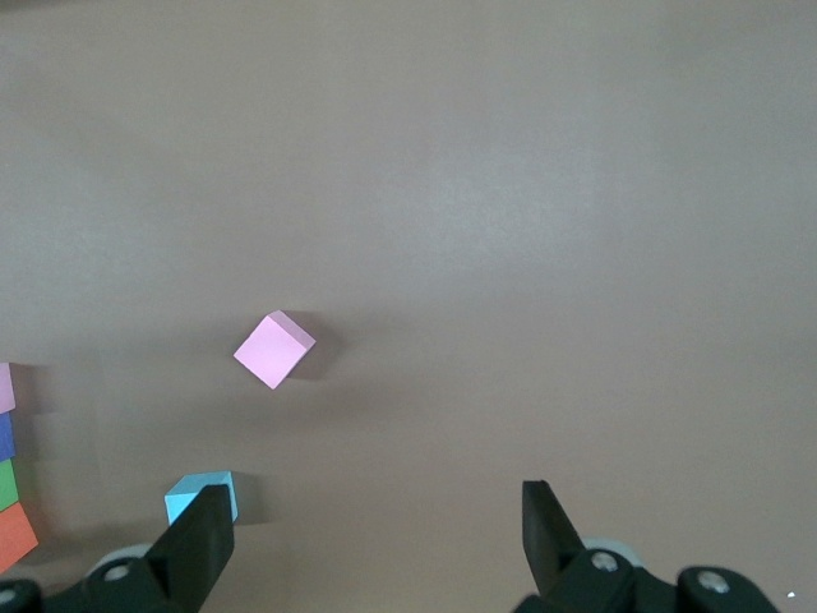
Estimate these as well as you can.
**Question:** need distance the pink block at (276, 345) to the purple block at (7, 434)
**Answer:** 37.4 cm

**Question:** Say the depth of the pink block at (276, 345).
**Answer:** I'd say 54.7 cm.

**Question:** Looking at the pink block at (276, 345), how wide is it?
**Answer:** Something like 7.2 cm.

